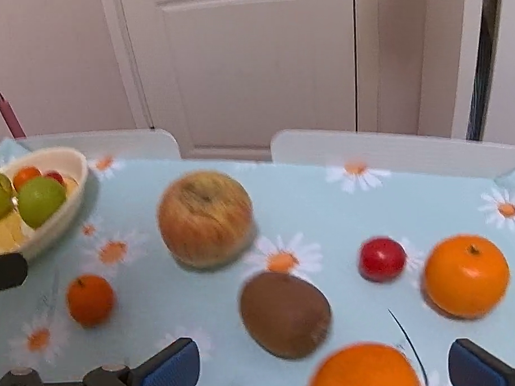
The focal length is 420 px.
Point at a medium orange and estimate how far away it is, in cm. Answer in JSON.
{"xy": [91, 297], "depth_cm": 27.0}
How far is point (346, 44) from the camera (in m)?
1.130
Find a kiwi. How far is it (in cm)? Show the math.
Pixel: (286, 313)
Edges: (240, 293), (326, 336)
Size in pixels = sqrt((326 - 240)^2 + (336 - 293)^2) = 96 px
Real size: about 6.1 cm
Distance from the camera = focal length * real size / size in pixels = 420 * 6.1 / 96 = 26.7 cm
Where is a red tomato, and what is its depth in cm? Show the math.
Pixel: (383, 259)
Edges: (359, 259), (406, 259)
Size in pixels = 406 - 359 = 47 px
Real size: about 3.3 cm
Distance from the camera = focal length * real size / size in pixels = 420 * 3.3 / 47 = 29.5 cm
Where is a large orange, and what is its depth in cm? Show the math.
Pixel: (464, 274)
Edges: (439, 308), (492, 243)
Size in pixels = sqrt((492 - 439)^2 + (308 - 243)^2) = 84 px
Real size: about 5.5 cm
Distance from the camera = focal length * real size / size in pixels = 420 * 5.5 / 84 = 27.5 cm
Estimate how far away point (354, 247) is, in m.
0.328
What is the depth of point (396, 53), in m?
1.123
